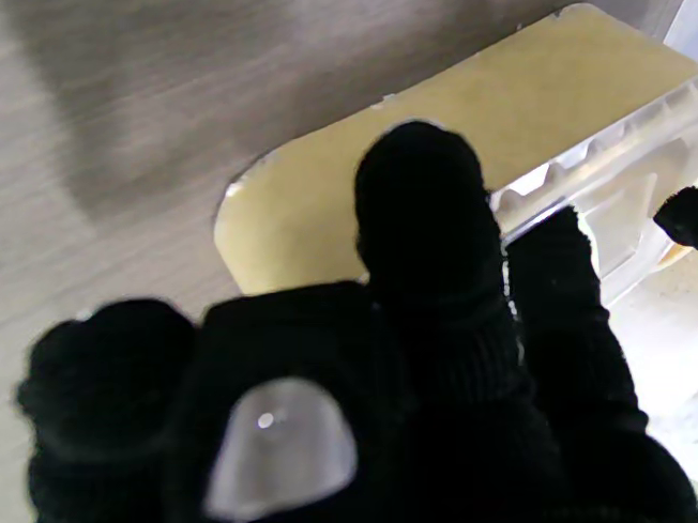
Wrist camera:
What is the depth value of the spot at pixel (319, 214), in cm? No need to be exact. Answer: 14 centimeters
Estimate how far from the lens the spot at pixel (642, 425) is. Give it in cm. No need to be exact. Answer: 10 centimeters
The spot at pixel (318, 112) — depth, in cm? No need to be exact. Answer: 15 centimeters
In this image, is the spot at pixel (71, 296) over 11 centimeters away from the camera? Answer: yes
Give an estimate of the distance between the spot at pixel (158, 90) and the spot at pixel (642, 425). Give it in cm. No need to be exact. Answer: 11 centimeters
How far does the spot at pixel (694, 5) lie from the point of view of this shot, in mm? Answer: 213 millimeters
